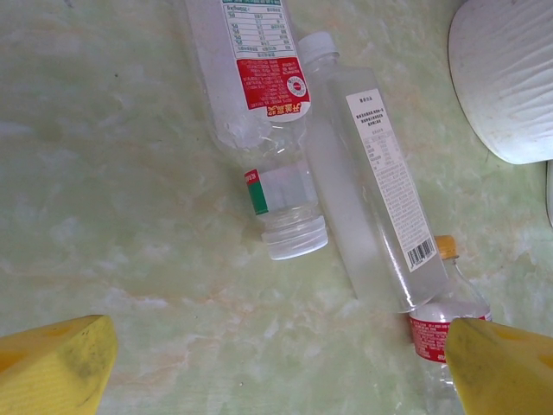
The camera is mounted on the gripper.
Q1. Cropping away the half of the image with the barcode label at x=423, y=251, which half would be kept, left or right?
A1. Left.

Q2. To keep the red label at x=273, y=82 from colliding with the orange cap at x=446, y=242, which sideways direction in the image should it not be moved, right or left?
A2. Right.

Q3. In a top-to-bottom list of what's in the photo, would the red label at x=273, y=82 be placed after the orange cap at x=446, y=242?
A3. No.

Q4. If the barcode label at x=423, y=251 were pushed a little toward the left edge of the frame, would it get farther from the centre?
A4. No.

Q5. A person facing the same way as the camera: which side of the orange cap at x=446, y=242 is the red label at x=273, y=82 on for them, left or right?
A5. Left.

